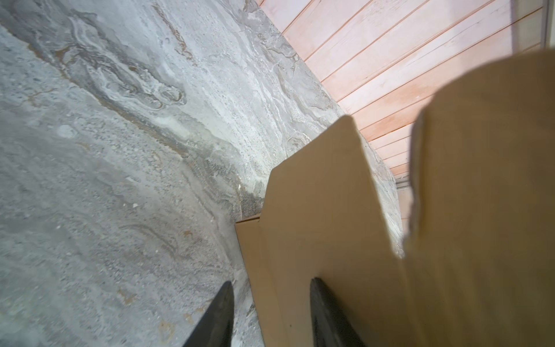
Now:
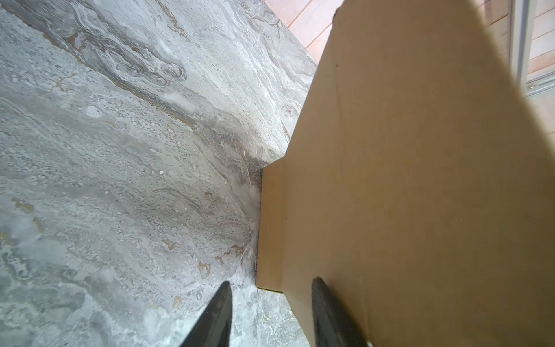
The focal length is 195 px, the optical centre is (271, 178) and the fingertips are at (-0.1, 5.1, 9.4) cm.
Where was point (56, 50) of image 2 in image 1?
[39, 63]
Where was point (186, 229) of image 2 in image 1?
[152, 276]
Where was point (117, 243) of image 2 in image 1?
[56, 293]
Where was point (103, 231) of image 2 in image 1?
[41, 277]
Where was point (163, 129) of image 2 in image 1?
[147, 155]
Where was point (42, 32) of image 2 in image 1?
[28, 43]
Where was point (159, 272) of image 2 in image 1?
[105, 333]
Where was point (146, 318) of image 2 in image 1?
out of view
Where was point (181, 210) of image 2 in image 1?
[151, 252]
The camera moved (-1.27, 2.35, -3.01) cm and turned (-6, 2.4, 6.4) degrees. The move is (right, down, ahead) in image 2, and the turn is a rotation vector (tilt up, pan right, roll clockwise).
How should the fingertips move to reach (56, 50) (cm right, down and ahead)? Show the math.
In image 1: (39, 63)
Lens distortion: small
With the camera's turn undone = (39, 63) rotated by (6, -2.4, -6.4) degrees = (-13, 57)
Shift in x = -13 - 56 = -69 px
Pixels from centre = -13 - 271 = -284 px
Depth = (focal length * move right - pixels from centre * move ahead) / shift = (195 * (-1.27) - (-284) * (-3.01)) / (-69) = (-247.65 - 854.84) / (-69) = -1102.49 / (-69) = 16.0 cm
Right of the camera ~ -17.7 cm
Down from the camera ~ -9.9 cm
From the fingertips = (right, down, depth) - fingertips = (-17.7, -9.9, 16.0) - (-0.1, 5.1, 9.4) = (-17.6, -15.0, 6.6) cm
Between the fingers? no
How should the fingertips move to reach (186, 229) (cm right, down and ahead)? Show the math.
In image 1: (152, 276)
Lens distortion: small
With the camera's turn undone = (152, 276) rotated by (6, -2.4, -6.4) degrees = (157, 266)
Shift in y = 266 - 229 = 37 px
Pixels from centre = 266 - 178 = 88 px
Depth = (focal length * move down - pixels from centre * move ahead) / shift = (195 * 2.35 - 88 * (-3.01)) / 37 = (458.25 - (-264.88)) / 37 = 723.13 / 37 = 19.5 cm
Right of the camera ~ -8.6 cm
Down from the camera ~ 4.7 cm
From the fingertips = (right, down, depth) - fingertips = (-8.6, 4.7, 19.5) - (-0.1, 5.1, 9.4) = (-8.5, -0.4, 10.1) cm
Between the fingers? no
